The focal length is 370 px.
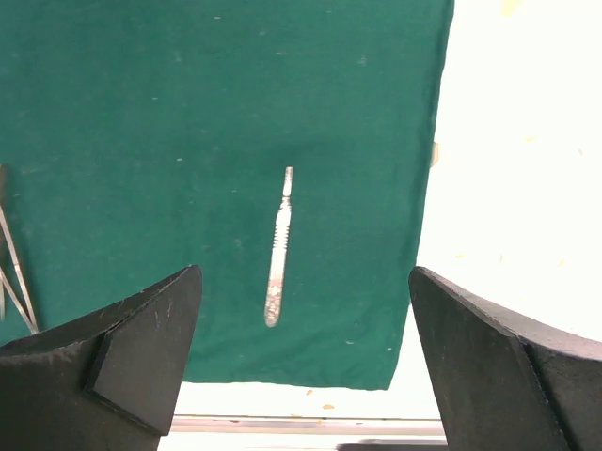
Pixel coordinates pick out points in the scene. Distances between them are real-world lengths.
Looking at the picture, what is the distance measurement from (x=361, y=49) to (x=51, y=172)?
24.4 centimetres

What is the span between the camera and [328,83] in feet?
0.86

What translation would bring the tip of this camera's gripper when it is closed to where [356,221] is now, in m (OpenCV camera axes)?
(0.040, -0.026, 0.144)

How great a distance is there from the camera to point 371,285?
30.9 cm

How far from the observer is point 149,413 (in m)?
0.10

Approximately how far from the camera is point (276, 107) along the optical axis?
0.27 meters

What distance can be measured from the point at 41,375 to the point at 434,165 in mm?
276

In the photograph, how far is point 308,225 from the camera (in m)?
0.29

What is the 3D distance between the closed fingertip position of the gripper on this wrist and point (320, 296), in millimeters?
166

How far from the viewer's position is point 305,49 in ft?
0.84

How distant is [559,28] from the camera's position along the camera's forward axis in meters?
0.26

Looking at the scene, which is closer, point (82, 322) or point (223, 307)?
point (82, 322)

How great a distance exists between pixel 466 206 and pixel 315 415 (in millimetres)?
237

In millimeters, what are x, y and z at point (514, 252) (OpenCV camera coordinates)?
(173, 18, 310)

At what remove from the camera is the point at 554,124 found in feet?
0.92

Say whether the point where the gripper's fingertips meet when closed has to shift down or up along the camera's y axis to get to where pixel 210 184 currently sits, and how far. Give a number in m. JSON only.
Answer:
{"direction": "up", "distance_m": 0.053}

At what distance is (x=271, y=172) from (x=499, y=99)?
0.586ft

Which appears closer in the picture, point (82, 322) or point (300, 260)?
point (82, 322)

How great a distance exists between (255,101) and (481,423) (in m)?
0.24

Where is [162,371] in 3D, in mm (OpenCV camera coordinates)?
(-44, 42, 110)

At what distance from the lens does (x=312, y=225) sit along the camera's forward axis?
0.962ft

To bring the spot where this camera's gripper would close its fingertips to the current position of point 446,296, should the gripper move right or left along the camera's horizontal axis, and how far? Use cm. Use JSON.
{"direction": "right", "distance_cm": 4.3}

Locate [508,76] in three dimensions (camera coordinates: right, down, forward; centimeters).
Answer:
(14.7, -11.4, 26.9)

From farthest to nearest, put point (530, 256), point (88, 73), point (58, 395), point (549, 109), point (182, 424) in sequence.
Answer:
point (182, 424) → point (530, 256) → point (549, 109) → point (88, 73) → point (58, 395)

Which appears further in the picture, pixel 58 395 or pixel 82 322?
pixel 82 322

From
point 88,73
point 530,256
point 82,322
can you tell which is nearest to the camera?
point 82,322

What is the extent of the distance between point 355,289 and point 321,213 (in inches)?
2.83
